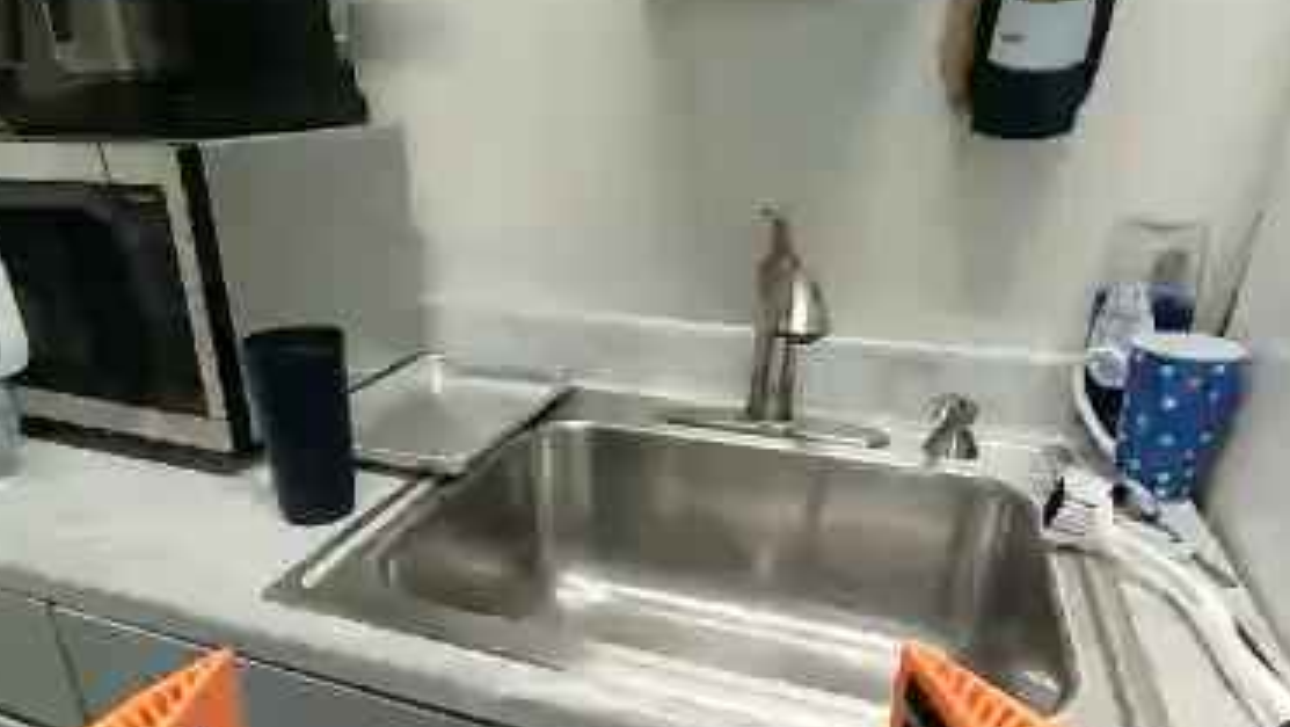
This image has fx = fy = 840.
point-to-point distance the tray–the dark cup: 11.3 in
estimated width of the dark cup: 3.0 in
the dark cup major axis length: 7.0 in
